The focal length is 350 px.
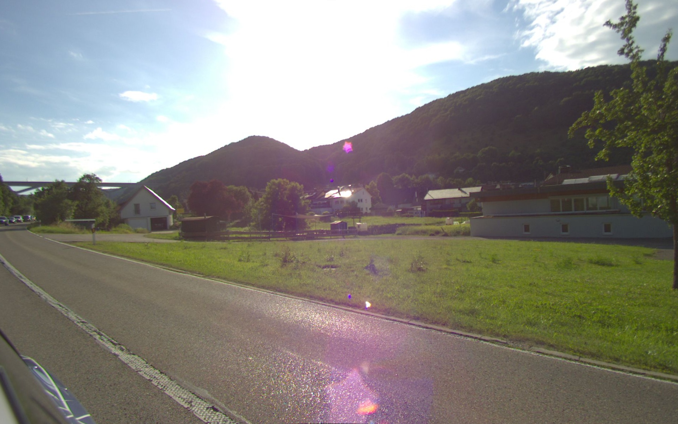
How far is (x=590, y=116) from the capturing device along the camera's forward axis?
920 centimetres

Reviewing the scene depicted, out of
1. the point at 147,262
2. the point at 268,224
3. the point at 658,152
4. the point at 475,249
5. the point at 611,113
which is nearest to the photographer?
the point at 611,113

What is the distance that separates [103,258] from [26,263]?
2108 millimetres

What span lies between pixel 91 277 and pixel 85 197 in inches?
2127

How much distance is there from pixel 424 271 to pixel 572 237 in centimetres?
2700

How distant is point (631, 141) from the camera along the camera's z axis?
903 cm

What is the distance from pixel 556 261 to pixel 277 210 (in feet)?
153

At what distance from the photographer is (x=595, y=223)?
30.3 m

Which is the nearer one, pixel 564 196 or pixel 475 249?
pixel 475 249

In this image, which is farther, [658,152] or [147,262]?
[147,262]

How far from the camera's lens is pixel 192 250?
20905 mm

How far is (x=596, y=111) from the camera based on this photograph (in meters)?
9.04

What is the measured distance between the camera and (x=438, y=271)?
36.5 feet

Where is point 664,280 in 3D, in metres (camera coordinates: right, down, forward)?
(9.52, 1.94, 10.14)

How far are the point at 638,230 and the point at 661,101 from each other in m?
26.2

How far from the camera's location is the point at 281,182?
2431 inches

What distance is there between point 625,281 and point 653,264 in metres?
6.30

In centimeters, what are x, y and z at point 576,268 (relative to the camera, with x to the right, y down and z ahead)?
(888, 205, 1287)

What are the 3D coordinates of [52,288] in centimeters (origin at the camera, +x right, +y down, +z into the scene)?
(-585, 157, 731)

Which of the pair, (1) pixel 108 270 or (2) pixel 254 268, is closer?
(1) pixel 108 270

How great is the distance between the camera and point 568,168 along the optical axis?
55.4 metres

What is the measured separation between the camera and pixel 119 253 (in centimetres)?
1441

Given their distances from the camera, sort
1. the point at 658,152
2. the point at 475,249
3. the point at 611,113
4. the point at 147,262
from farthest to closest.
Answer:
1. the point at 475,249
2. the point at 147,262
3. the point at 658,152
4. the point at 611,113
